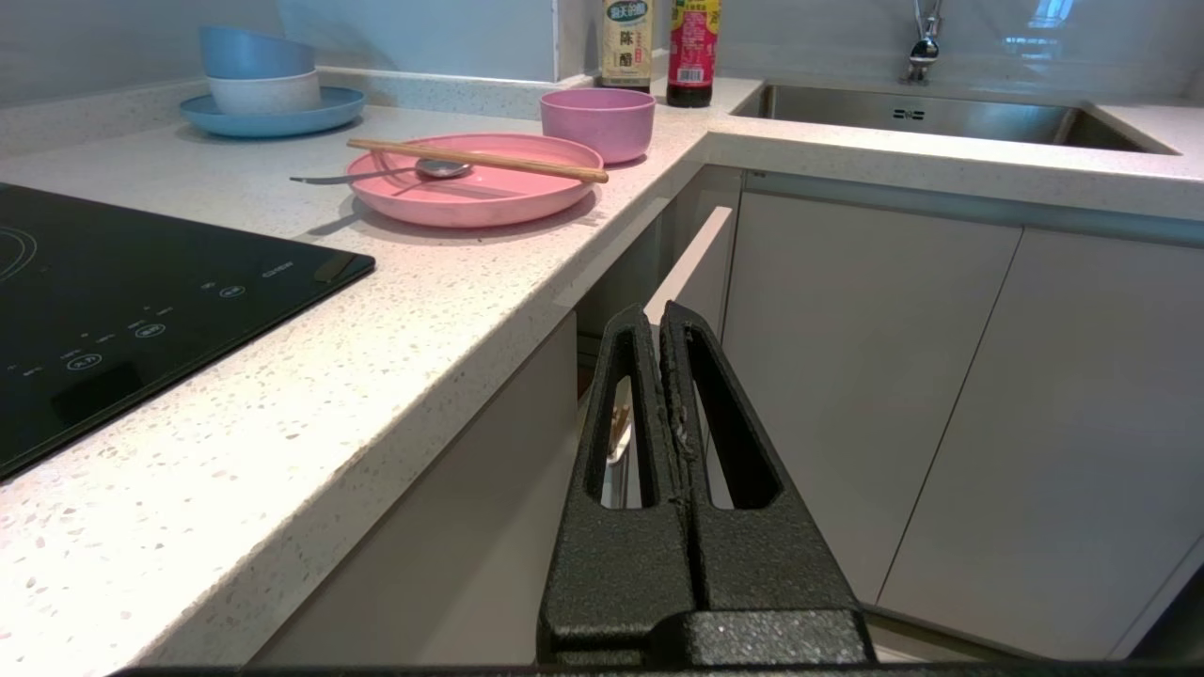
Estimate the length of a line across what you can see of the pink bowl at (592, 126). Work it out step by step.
Physical size ~ 10.3 cm
Edges: (543, 126), (652, 126)
Size in pixels = 652 - 543 = 109 px
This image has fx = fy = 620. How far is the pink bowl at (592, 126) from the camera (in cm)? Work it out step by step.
Distance from the camera = focal length * physical size / size in pixels = 620 * 10.3 / 109 = 58.6 cm
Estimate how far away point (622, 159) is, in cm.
58.2
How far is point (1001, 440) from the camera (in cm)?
81.5
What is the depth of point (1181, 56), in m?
0.965
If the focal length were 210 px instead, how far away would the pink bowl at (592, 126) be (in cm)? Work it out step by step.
Distance from the camera = focal length * physical size / size in pixels = 210 * 10.3 / 109 = 19.8 cm
